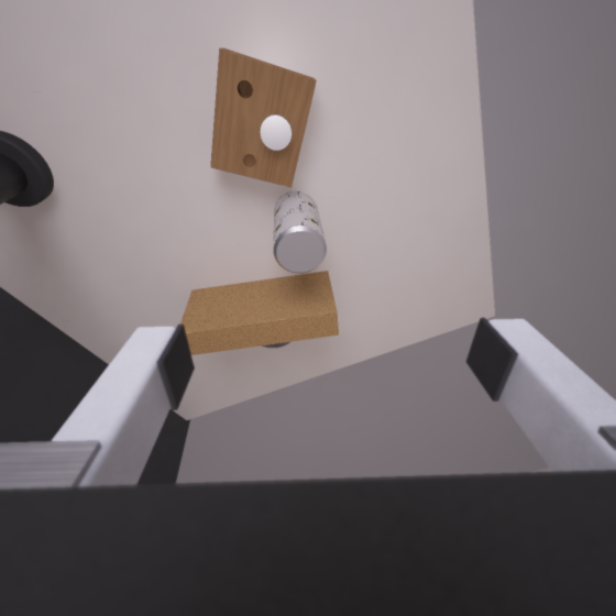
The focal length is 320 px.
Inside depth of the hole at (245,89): 0.023 meters
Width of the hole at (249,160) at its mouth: 0.016 meters
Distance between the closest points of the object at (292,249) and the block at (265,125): 0.016 meters
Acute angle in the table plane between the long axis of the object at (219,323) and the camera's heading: 88 degrees
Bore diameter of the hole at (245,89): 0.017 meters
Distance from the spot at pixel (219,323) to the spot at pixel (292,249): 0.177 meters
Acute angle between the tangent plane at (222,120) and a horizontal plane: 0 degrees
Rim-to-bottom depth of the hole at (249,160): 0.007 meters
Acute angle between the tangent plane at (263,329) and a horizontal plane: 0 degrees
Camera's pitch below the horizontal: 50 degrees
